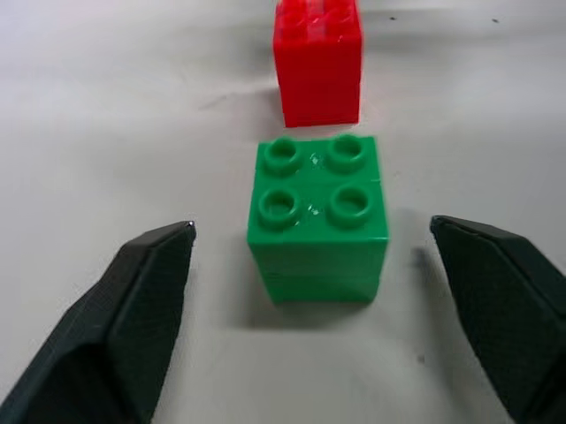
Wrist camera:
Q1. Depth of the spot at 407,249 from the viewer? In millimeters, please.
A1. 107 mm

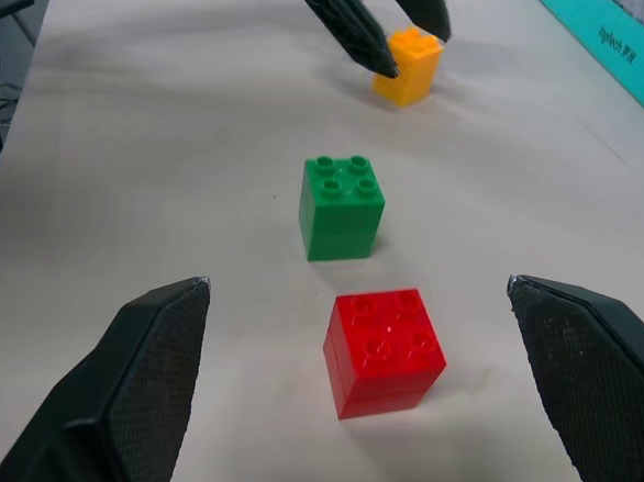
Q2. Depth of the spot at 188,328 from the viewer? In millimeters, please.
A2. 84 mm

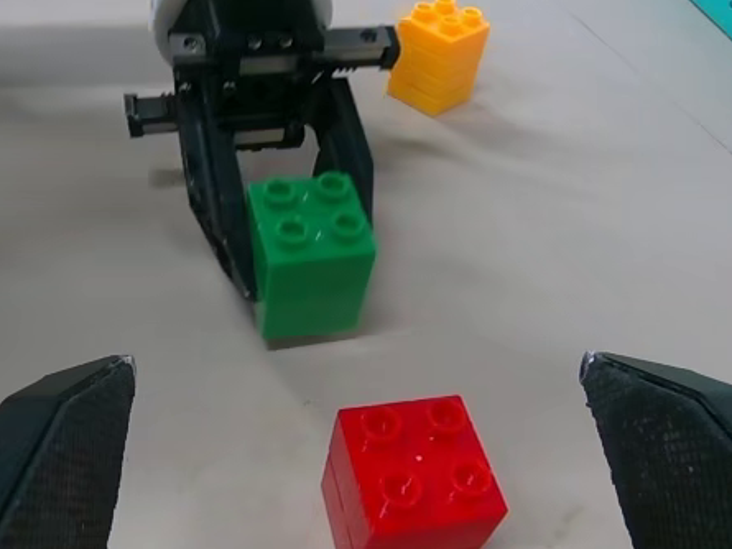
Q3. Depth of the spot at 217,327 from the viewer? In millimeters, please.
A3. 201 mm

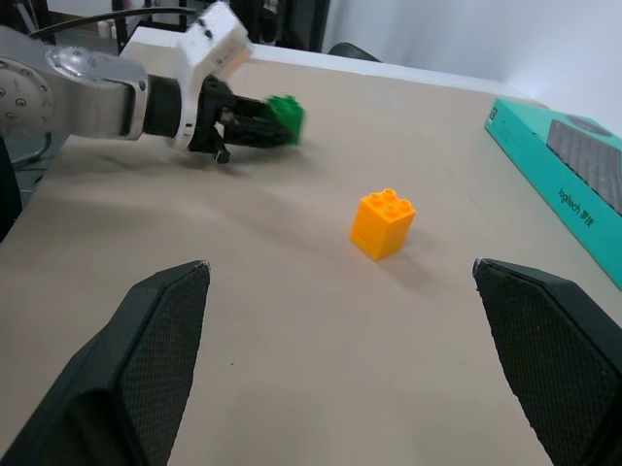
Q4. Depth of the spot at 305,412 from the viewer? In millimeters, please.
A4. 184 mm

